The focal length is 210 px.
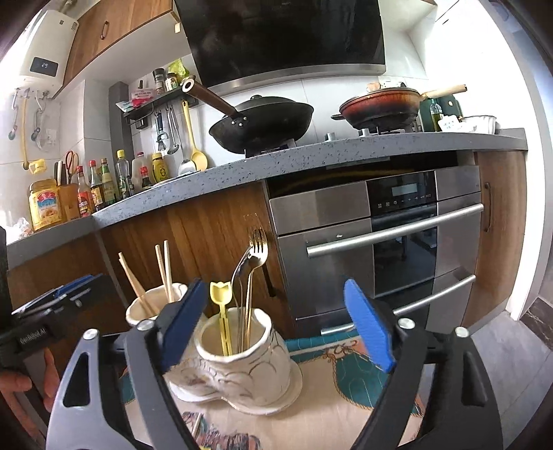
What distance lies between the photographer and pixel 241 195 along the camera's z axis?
408 mm

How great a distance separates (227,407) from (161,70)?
1.229 meters

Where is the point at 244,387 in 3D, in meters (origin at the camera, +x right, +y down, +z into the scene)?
(-0.027, 0.146, 0.153)

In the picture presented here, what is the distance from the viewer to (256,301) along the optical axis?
1.524ft

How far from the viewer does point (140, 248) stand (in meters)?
0.444

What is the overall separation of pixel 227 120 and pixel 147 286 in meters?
0.500

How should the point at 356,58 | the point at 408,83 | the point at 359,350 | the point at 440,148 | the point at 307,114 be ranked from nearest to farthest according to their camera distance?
1. the point at 359,350
2. the point at 440,148
3. the point at 307,114
4. the point at 356,58
5. the point at 408,83

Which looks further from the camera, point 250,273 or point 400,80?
point 400,80

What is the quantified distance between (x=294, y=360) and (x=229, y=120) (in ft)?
1.901

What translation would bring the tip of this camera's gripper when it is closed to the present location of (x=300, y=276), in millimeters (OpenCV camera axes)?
(56, 70, 318)

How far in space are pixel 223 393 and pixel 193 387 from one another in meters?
0.050

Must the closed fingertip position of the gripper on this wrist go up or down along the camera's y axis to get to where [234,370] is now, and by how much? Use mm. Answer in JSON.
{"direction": "down", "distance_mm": 90}

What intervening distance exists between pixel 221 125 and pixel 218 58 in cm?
46.1

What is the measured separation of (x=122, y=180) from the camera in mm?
703

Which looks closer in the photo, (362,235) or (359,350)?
(359,350)

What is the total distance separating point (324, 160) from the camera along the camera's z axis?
1.181ft

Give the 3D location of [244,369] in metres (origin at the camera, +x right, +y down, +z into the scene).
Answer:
(-0.026, 0.126, 0.156)

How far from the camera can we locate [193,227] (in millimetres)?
427

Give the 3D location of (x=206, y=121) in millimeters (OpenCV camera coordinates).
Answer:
(-320, -504, 892)

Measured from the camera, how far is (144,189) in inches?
32.13

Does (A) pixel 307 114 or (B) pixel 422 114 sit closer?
(A) pixel 307 114

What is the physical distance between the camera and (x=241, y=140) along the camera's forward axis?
0.597 meters

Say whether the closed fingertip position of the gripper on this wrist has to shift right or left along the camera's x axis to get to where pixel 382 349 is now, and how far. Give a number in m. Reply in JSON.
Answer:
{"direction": "right", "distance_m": 0.040}

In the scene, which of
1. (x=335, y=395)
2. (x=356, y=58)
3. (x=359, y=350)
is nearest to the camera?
(x=335, y=395)

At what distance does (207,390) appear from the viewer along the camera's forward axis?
0.641ft

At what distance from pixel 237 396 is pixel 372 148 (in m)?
0.428

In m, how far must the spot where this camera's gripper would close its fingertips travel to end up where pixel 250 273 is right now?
0.101
